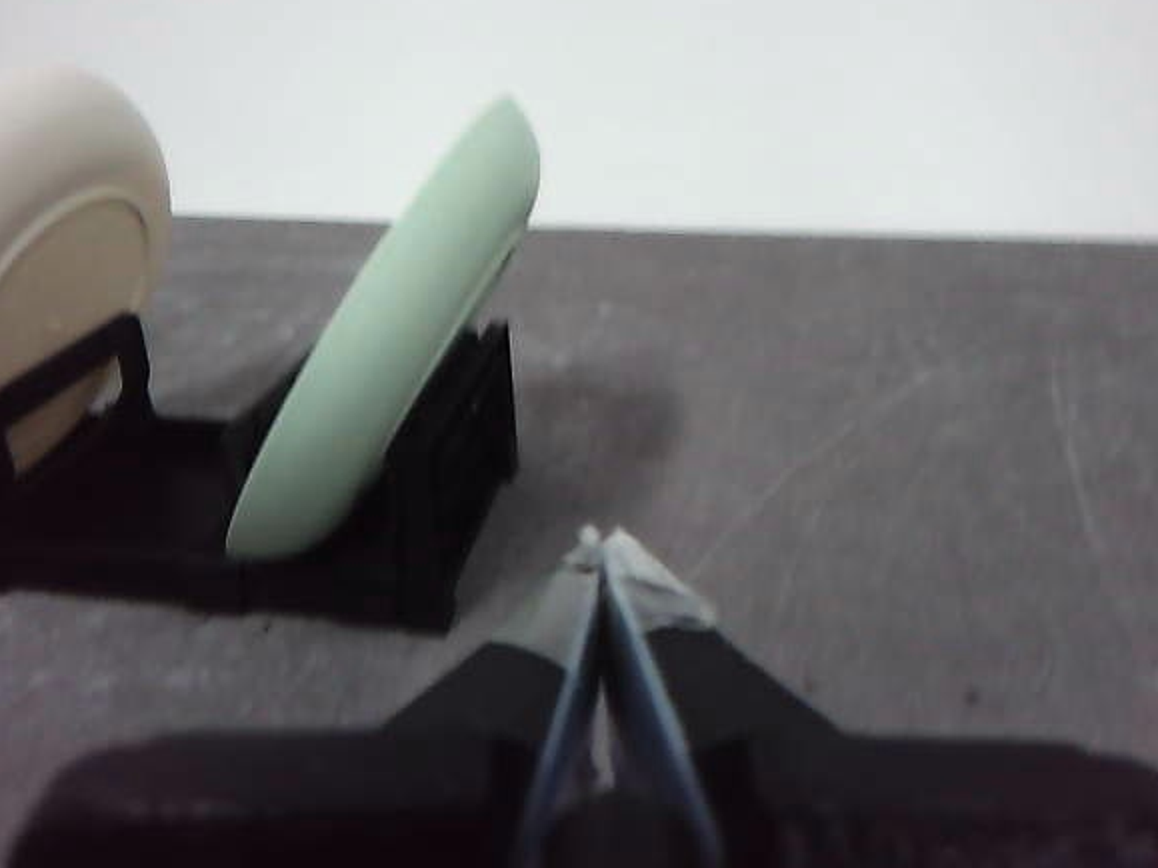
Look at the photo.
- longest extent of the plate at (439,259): 0.172 m
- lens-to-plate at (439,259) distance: 0.266 m
